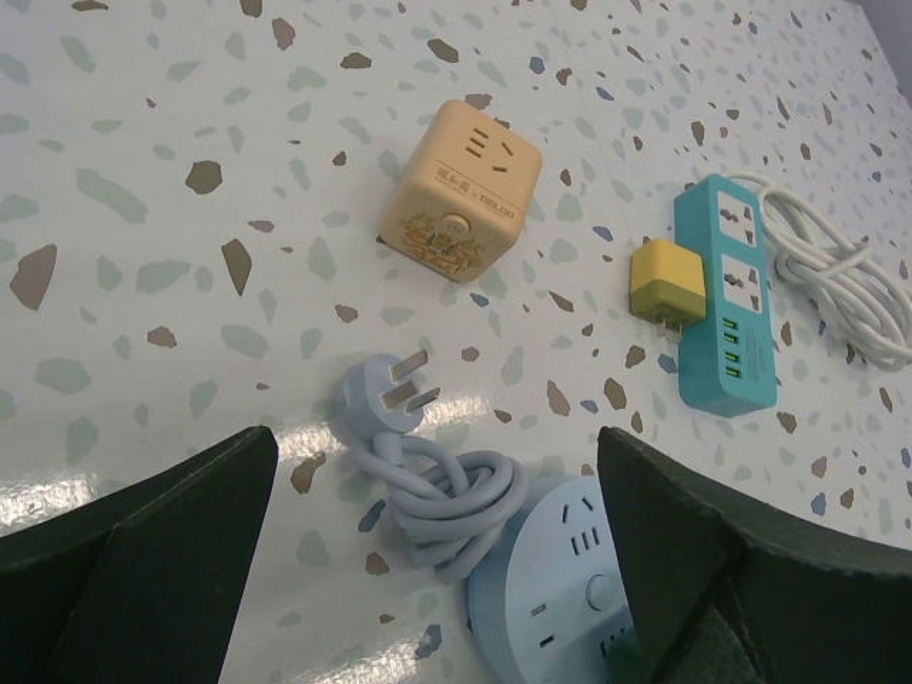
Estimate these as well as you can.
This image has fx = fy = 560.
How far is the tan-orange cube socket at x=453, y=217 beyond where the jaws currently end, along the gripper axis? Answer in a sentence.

In the gripper's forward direction, the gap from the tips to the tan-orange cube socket at x=453, y=217 measures 12.5 centimetres.

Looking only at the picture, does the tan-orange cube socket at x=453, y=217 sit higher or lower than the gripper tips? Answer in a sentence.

The tan-orange cube socket at x=453, y=217 is higher in the picture.

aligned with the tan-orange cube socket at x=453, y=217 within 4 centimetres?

yes

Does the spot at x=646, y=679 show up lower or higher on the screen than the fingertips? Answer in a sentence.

In the 2D image, the spot at x=646, y=679 appears lower than the fingertips.

